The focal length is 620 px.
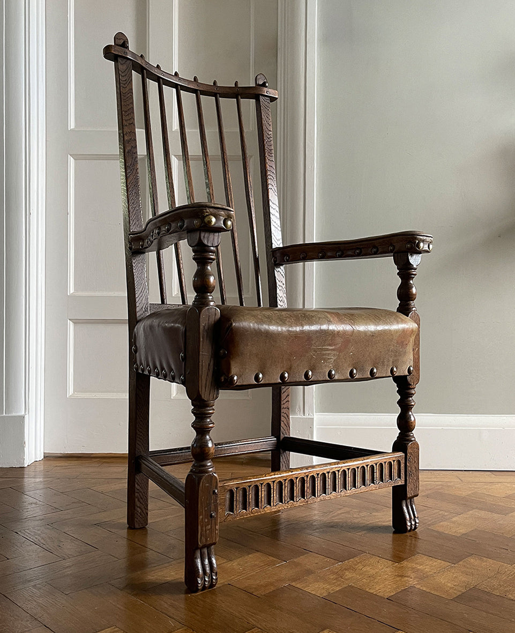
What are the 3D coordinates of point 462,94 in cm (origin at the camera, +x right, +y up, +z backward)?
(67, 73, -204)

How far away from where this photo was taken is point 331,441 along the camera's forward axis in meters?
2.03

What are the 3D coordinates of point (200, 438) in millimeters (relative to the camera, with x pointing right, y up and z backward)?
(-99, -212, -1075)

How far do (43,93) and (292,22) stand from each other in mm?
897

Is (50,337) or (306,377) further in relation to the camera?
(50,337)

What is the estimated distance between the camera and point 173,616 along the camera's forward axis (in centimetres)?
99

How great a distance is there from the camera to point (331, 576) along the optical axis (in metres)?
1.15

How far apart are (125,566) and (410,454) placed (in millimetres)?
648

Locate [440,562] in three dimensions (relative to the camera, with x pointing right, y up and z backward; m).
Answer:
(0.36, -0.49, -1.22)

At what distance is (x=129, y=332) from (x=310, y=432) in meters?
0.86

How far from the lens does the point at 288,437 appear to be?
1604mm

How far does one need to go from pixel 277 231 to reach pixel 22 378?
1.02 metres

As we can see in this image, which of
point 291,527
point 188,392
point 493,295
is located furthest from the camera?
point 493,295

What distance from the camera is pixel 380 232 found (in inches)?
81.1

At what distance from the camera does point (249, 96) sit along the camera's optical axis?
5.48 feet

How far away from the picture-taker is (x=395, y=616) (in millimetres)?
992

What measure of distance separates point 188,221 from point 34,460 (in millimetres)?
1406

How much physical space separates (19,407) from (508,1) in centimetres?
209

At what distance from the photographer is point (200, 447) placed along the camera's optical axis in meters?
1.08

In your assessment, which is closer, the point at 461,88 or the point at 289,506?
the point at 289,506

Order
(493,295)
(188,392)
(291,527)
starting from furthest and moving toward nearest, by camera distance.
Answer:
1. (493,295)
2. (291,527)
3. (188,392)

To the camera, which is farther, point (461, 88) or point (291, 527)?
point (461, 88)

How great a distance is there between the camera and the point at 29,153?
2076 millimetres
